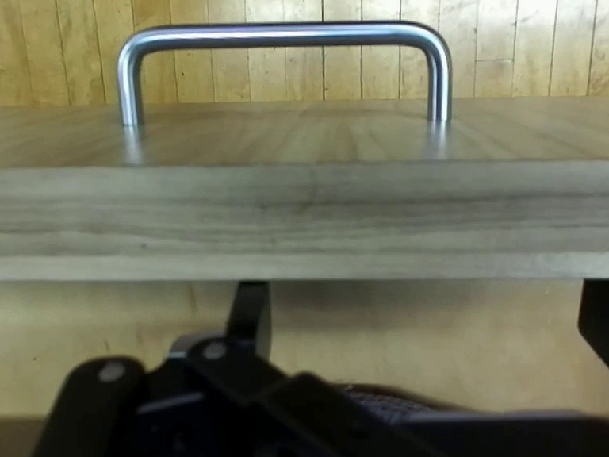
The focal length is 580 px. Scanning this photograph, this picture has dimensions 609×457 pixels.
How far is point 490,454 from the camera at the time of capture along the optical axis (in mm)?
89

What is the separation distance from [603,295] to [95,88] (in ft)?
0.629

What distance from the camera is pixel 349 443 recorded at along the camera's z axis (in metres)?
0.084

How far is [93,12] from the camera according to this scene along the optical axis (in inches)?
8.68

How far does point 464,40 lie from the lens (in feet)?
0.706

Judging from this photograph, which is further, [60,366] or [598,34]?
[60,366]

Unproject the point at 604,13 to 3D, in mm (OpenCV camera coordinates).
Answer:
(109, -78, 209)

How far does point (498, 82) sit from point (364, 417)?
16.8cm

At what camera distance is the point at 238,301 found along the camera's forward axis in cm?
13.8

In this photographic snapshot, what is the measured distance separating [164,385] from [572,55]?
0.616 feet

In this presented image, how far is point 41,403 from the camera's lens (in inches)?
10.68

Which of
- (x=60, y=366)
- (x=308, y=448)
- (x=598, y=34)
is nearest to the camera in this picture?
(x=308, y=448)

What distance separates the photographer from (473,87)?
220mm

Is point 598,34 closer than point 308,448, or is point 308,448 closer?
point 308,448

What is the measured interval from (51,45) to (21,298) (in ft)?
0.356

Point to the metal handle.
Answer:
[281,35]

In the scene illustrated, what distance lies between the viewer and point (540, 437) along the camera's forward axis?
0.304 ft

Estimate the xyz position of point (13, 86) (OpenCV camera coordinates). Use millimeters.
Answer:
(-114, -55, 230)
